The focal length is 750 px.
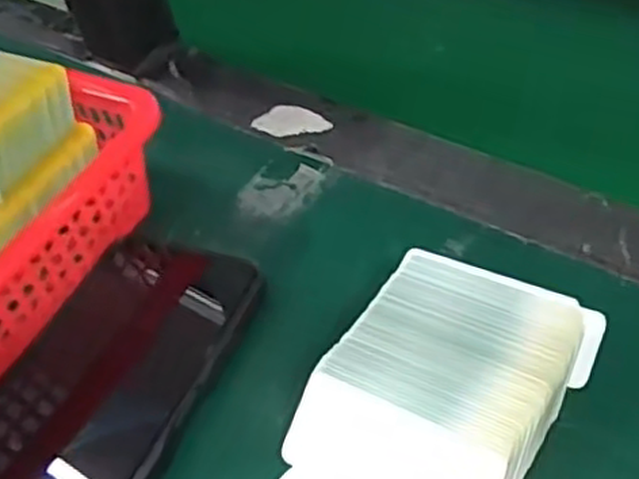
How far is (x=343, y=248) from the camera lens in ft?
1.199

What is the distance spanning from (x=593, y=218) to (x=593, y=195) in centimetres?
1.6

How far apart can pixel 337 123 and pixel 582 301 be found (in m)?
0.180

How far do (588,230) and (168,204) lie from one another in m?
0.211

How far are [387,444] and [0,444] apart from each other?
17.2 centimetres

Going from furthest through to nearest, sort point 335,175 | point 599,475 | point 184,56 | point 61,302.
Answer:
point 184,56, point 335,175, point 61,302, point 599,475

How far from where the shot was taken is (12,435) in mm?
357

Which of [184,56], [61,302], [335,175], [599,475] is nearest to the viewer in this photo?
[599,475]

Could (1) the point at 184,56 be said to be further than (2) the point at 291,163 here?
Yes

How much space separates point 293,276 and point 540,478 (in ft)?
0.475

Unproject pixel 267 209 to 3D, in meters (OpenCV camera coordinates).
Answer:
(-0.025, -0.016, 0.392)

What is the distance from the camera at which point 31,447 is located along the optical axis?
0.367m

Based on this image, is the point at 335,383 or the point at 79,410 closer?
the point at 335,383

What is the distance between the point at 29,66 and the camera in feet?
1.235

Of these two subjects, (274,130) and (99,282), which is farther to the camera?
(274,130)

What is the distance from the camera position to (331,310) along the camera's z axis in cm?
34.4

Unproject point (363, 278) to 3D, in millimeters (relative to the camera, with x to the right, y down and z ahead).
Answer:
(21, 17, 351)

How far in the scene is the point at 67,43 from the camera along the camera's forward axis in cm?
53.2

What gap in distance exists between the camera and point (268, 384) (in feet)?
1.061

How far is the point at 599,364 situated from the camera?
0.298 meters

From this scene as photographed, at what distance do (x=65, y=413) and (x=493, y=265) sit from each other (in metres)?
0.206

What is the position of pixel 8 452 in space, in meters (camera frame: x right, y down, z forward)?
(-0.129, 0.089, 0.357)

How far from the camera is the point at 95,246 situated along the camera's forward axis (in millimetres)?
365
